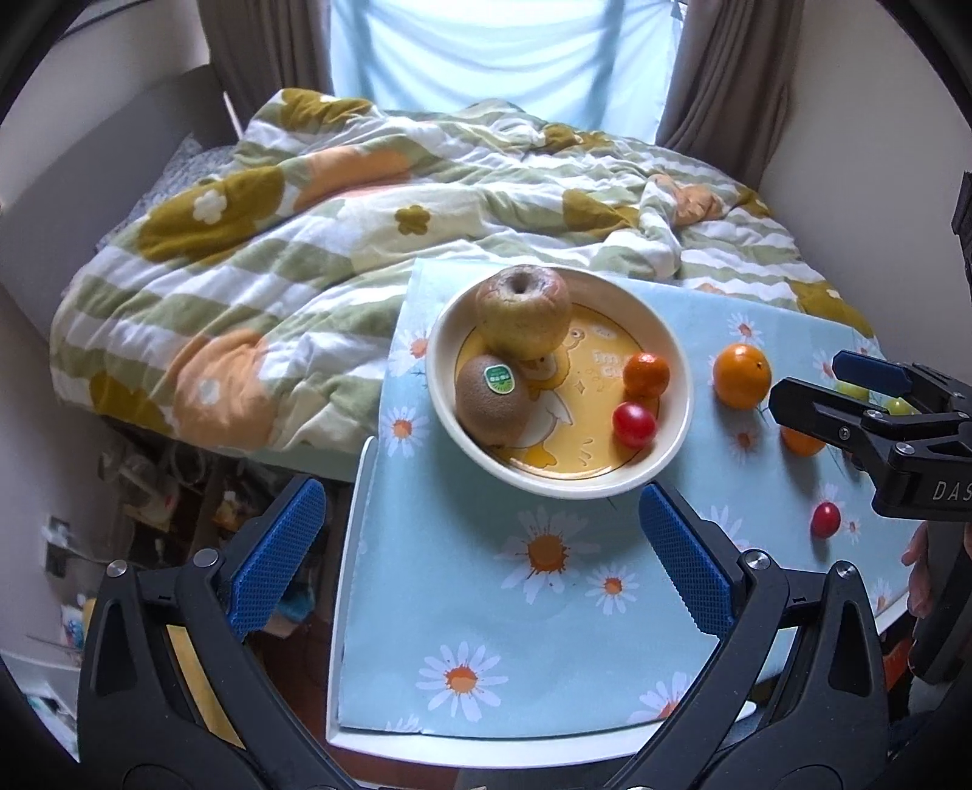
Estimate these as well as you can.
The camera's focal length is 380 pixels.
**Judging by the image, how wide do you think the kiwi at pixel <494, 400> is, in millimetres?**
57 millimetres

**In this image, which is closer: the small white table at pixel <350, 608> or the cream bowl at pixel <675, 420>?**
The small white table

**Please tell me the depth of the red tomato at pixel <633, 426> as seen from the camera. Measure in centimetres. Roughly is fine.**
24 centimetres

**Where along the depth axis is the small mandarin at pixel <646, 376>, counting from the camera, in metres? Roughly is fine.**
0.25 metres

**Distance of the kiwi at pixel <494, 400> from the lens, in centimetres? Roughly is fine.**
23 centimetres

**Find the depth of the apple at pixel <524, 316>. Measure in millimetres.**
243 millimetres

